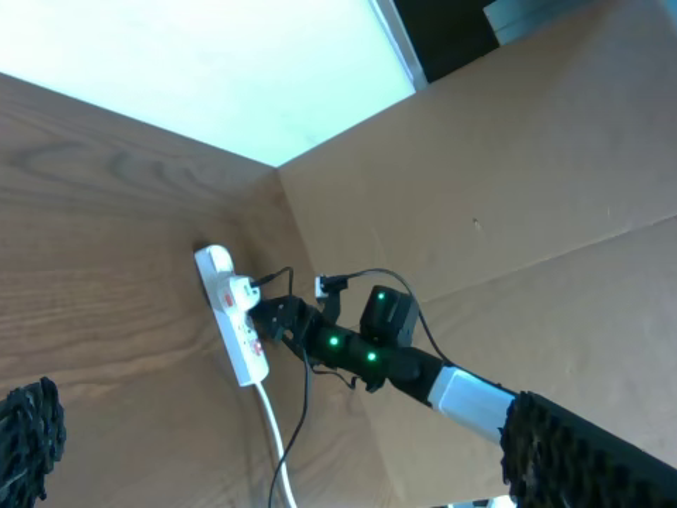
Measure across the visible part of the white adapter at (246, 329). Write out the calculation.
Actual size ≈ 20.0 cm
Opposite edges: (217, 246), (263, 376)
Size in pixels = √((263 − 217)² + (376 − 246)²) = 138 px
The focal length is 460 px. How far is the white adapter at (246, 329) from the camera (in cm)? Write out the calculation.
Depth = focal length × actual size / size in pixels = 460 × 20.0 / 138 = 66.7 cm
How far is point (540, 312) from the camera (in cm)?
84.1
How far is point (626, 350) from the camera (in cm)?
78.3
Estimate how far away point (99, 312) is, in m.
0.477
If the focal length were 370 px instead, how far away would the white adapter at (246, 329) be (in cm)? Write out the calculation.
Depth = focal length × actual size / size in pixels = 370 × 20.0 / 138 = 53.6 cm
